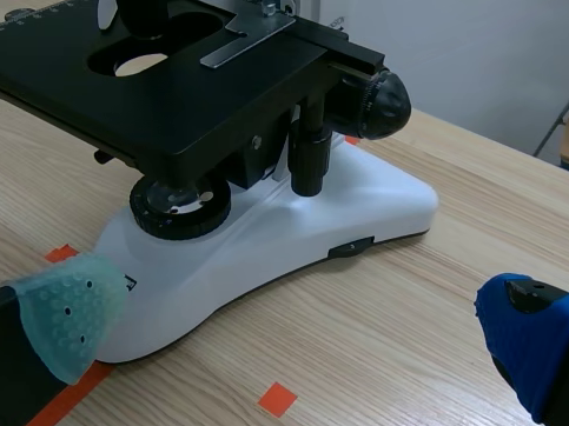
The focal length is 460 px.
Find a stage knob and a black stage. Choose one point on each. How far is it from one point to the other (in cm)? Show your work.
Stage knob: pixel (310, 147), depth ≈ 28.1 cm
Black stage: pixel (151, 92), depth ≈ 19.9 cm
Difference in the image plane ≈ 6.5 cm
Depth difference = 28.1 − 19.9 = 8.2 cm
Distance = √(difference in the image plane² + depth difference²) = √(6.5² + 8.2²) = 10.5 cm
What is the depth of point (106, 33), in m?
0.23
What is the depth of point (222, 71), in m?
0.21
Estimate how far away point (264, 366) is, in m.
0.33
